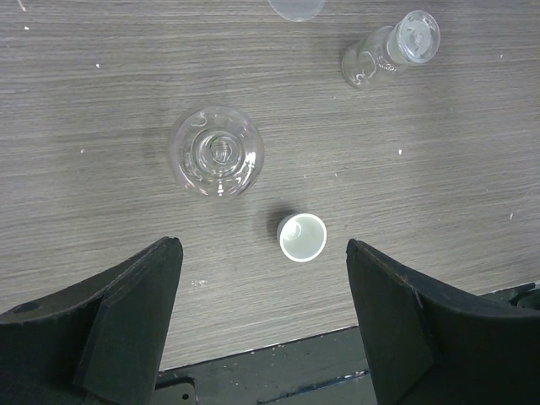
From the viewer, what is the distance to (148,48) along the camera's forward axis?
0.936 feet

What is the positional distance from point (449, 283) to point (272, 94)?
308 millimetres

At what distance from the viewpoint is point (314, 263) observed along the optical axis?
35.1 cm

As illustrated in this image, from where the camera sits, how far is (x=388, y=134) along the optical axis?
1.169 feet

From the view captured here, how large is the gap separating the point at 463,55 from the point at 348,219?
9.02 inches

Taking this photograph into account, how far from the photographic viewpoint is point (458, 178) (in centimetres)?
38.8

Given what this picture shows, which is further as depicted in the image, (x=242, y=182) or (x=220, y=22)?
(x=220, y=22)

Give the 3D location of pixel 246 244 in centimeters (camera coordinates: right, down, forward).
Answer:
(-2.4, 4.0, 33.0)

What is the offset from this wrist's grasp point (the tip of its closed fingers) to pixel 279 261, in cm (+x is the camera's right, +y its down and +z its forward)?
(1.2, 4.1, 19.2)

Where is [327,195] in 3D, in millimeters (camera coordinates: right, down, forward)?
(59, -9, 346)

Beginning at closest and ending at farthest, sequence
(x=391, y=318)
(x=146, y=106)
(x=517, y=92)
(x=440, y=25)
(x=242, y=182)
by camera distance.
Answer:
1. (x=391, y=318)
2. (x=242, y=182)
3. (x=146, y=106)
4. (x=440, y=25)
5. (x=517, y=92)

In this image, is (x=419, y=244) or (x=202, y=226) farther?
(x=419, y=244)

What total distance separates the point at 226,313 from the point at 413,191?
24.4 centimetres

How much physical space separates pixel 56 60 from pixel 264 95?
177 mm

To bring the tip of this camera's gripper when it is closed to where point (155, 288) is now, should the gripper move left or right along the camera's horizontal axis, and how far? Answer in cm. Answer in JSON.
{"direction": "left", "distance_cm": 3.6}

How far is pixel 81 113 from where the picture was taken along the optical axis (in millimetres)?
278

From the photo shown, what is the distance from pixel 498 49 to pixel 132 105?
0.408m

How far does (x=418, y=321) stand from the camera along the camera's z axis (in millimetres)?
79

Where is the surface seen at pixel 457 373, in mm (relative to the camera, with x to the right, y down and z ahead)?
(37, 33, 64)

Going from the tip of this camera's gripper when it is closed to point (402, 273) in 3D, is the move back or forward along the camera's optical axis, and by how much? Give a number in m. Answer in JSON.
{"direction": "back", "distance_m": 0.051}

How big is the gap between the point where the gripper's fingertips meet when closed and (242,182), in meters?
0.124

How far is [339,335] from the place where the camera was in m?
0.370

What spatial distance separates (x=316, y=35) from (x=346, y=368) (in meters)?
0.360

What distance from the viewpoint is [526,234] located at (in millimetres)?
427

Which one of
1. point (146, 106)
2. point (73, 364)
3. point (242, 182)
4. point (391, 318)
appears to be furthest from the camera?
point (146, 106)

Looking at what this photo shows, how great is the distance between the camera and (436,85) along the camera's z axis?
1.198 feet

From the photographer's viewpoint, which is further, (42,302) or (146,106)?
(146,106)
